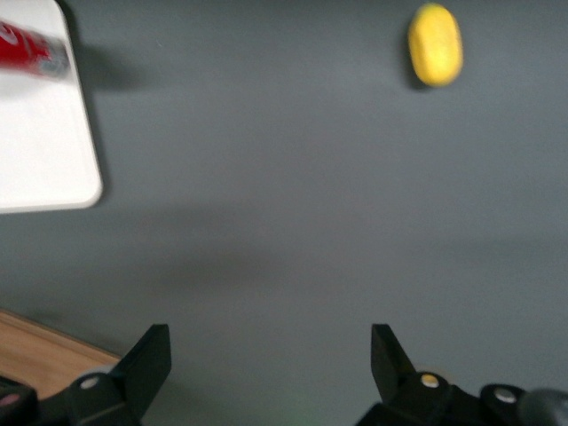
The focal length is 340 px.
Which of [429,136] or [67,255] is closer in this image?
[429,136]

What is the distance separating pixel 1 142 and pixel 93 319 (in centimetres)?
27.7

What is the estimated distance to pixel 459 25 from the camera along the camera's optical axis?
413 millimetres

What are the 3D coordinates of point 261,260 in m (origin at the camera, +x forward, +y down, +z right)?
(0.493, 0.068, -0.038)

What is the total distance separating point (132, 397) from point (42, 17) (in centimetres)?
48.7

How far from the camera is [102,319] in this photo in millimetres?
516

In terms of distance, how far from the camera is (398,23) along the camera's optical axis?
412 mm

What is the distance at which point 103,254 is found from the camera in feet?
1.60

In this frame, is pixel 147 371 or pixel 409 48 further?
pixel 409 48

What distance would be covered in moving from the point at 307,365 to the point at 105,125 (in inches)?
17.98

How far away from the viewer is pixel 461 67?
42.6 cm

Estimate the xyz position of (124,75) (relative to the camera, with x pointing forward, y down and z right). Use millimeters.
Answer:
(426, -173, -205)

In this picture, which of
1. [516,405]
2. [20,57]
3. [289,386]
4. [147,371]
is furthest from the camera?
[289,386]

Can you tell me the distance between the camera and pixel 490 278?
50.4 cm

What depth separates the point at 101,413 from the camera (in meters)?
0.08

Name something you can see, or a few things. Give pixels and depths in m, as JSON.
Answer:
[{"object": "coke bottle", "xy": [31, 53], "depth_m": 0.362}, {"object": "tray", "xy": [44, 151], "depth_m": 0.446}]

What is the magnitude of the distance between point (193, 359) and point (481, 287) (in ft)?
1.50

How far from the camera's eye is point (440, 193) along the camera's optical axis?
1.539ft
